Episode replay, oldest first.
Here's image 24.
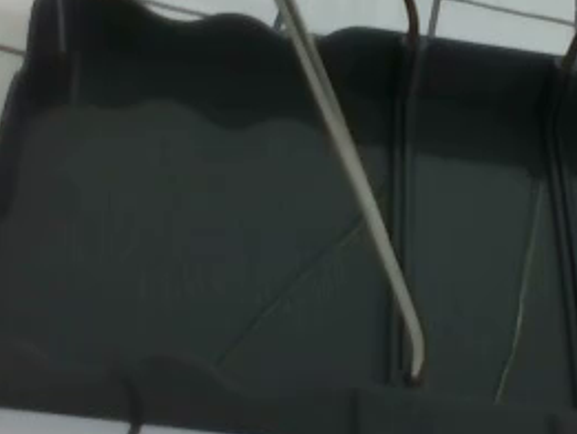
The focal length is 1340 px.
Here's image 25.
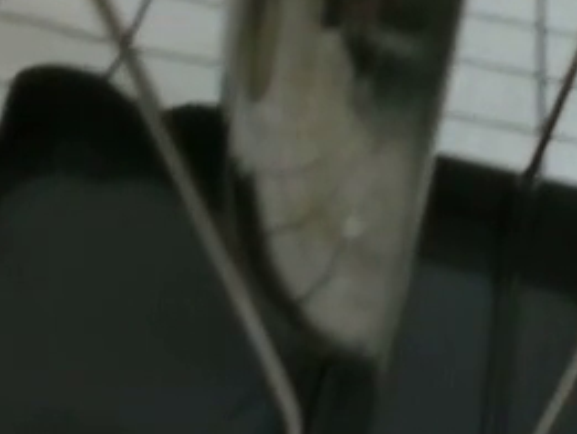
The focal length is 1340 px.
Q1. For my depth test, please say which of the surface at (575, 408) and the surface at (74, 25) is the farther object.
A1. the surface at (74, 25)

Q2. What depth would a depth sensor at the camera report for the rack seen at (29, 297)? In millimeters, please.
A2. 356 mm

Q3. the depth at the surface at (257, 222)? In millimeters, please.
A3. 240 mm

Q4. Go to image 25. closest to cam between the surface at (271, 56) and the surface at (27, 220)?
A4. the surface at (271, 56)

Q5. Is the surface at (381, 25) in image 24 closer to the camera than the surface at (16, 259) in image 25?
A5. no

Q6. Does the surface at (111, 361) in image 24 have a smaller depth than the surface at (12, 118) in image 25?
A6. yes

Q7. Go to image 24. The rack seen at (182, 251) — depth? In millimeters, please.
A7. 344 mm

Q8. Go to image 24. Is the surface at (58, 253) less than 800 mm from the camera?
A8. yes

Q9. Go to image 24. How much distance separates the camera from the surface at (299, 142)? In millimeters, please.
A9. 381 mm

